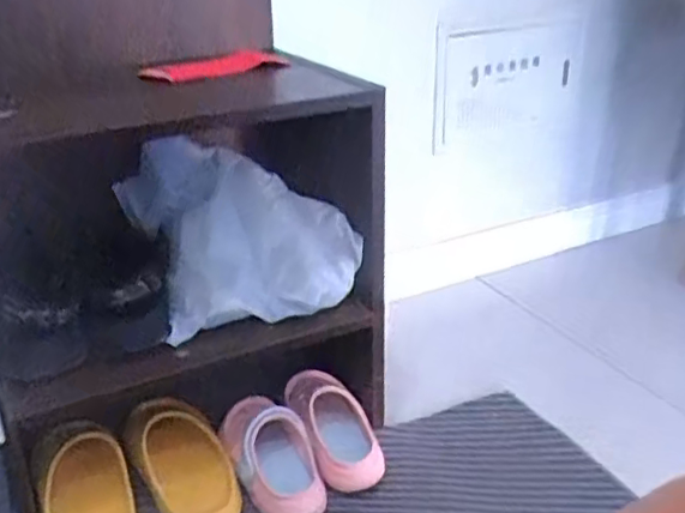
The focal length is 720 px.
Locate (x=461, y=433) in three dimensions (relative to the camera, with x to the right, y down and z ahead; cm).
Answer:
(16.0, 23.8, 96.2)

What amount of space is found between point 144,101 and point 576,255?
35.71 inches

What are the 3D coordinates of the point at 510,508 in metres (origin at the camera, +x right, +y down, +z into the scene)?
(0.208, 0.312, 0.884)

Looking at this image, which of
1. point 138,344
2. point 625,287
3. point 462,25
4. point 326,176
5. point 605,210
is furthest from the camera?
point 605,210

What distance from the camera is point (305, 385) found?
102.0 centimetres

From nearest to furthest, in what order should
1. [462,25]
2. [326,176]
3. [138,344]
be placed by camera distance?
[138,344]
[326,176]
[462,25]

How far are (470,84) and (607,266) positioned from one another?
48.2 cm

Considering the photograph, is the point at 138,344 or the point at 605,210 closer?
the point at 138,344

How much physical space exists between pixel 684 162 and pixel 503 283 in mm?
1035

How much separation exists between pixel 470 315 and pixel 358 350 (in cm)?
38.6

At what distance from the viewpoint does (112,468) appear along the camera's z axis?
901mm

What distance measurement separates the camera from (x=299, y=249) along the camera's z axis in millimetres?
919

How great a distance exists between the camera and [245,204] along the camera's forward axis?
0.976 metres

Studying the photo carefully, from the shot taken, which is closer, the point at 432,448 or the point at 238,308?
the point at 238,308

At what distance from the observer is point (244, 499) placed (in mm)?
851

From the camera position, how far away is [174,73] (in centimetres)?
97.1

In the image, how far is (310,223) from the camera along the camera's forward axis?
0.935 m

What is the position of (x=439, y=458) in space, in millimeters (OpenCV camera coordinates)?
(126, 262, 929)

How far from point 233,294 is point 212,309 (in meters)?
0.031

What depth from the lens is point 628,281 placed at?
4.650ft

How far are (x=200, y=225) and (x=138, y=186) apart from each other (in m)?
0.109

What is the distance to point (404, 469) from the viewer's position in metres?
0.910

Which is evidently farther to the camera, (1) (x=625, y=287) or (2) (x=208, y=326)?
(1) (x=625, y=287)
